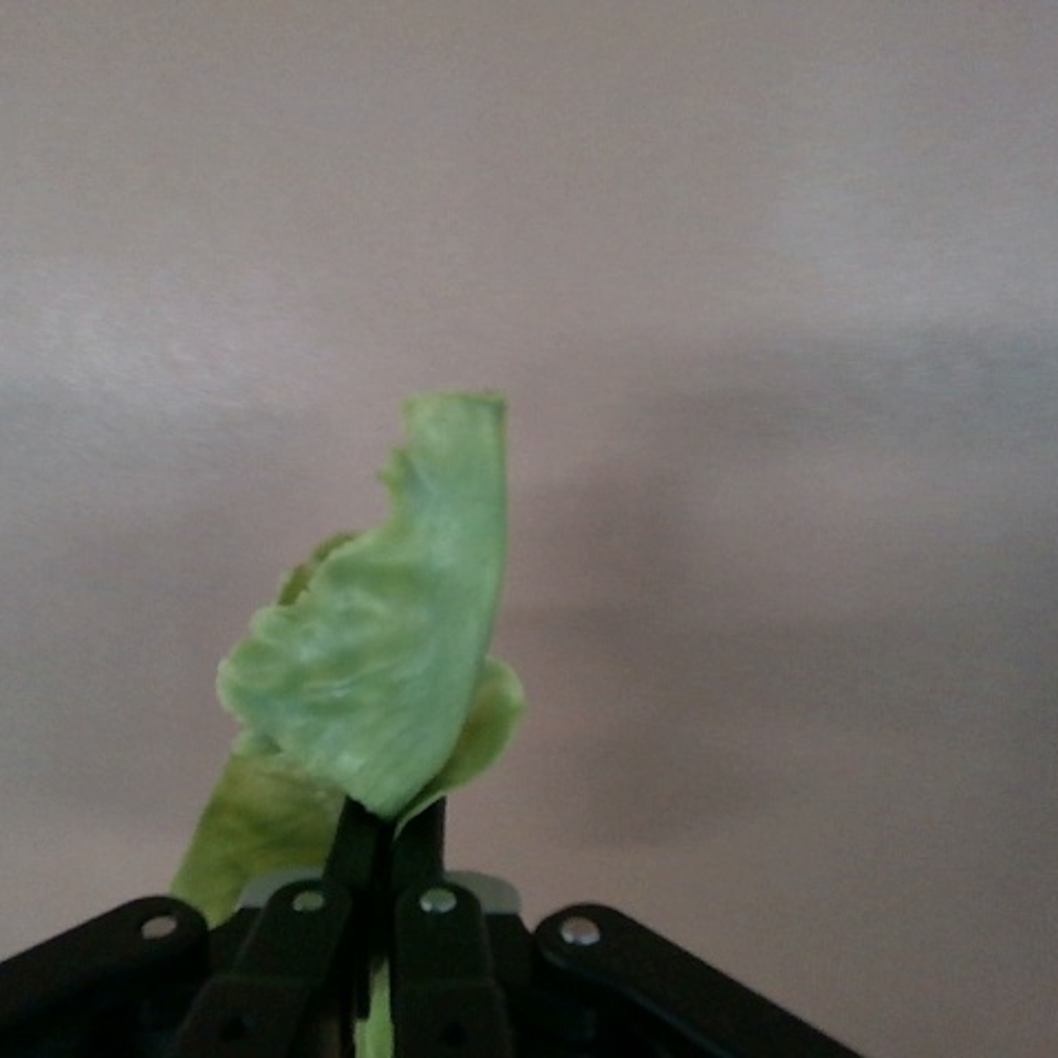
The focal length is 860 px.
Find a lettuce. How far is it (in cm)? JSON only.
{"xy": [364, 688], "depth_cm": 13.2}
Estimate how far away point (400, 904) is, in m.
0.117
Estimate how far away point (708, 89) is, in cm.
23.2
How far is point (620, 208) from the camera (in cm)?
23.9
